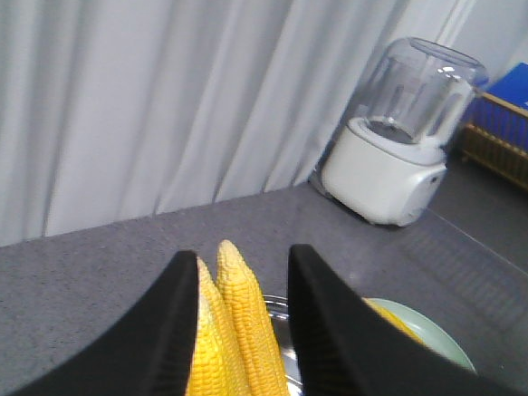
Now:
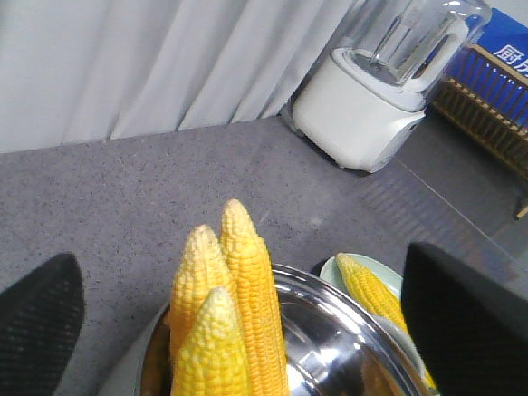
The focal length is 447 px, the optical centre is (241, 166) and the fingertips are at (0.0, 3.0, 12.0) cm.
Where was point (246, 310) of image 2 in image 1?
[241, 328]
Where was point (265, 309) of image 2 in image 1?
[257, 327]
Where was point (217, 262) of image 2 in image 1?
[206, 283]
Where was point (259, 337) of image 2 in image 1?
[254, 351]
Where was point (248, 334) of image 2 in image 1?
[244, 348]
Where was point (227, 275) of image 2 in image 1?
[215, 293]
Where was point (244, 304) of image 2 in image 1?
[238, 322]
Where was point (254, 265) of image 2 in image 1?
[243, 290]
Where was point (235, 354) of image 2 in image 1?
[211, 343]
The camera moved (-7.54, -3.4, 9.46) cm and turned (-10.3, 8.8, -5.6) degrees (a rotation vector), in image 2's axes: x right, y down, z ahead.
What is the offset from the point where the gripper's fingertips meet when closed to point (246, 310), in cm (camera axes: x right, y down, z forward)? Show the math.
In image 1: (241, 328)
Lens distortion: small
Without the rotation = (241, 328) rotated by (10.3, -8.8, 5.6) degrees = (162, 239)
Parallax in x = 162 - 246 = -84 px
Pixels from centre = 162 - 241 = -79 px
Depth = (focal length * move right - pixels from centre * move ahead) / parallax = (447 * (-7.54) - (-79) * 9.46) / (-84) = (-3370.38 - (-747.34)) / (-84) = -2623.04 / (-84) = 31.2 cm
Right of the camera = (x - centre x) * depth / focal length = (246 - 241) * 31.2 / 447 = 0.3 cm
Down from the camera = (y - centre y) * depth / focal length = (310 - 166) * 31.2 / 447 = 10.1 cm
Offset = (right, down, depth) - fingertips = (0.3, 10.1, 31.2) - (0.0, 3.0, 12.0) = (0.3, 7.1, 19.2) cm
Between the fingers? no
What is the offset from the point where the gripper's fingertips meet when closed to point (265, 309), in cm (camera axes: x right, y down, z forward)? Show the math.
In image 1: (257, 327)
Lens distortion: small
Without the rotation = (257, 327) rotated by (10.3, -8.8, 5.6) degrees = (177, 239)
Parallax in x = 177 - 265 = -88 px
Pixels from centre = 177 - 241 = -64 px
Depth = (focal length * move right - pixels from centre * move ahead) / parallax = (447 * (-7.54) - (-64) * 9.46) / (-88) = (-3370.38 - (-605.44)) / (-88) = -2764.94 / (-88) = 31.4 cm
Right of the camera = (x - centre x) * depth / focal length = (265 - 241) * 31.4 / 447 = 1.7 cm
Down from the camera = (y - centre y) * depth / focal length = (309 - 166) * 31.4 / 447 = 10.0 cm
Offset = (right, down, depth) - fingertips = (1.7, 10.0, 31.4) - (0.0, 3.0, 12.0) = (1.7, 7.0, 19.4) cm
Between the fingers? no
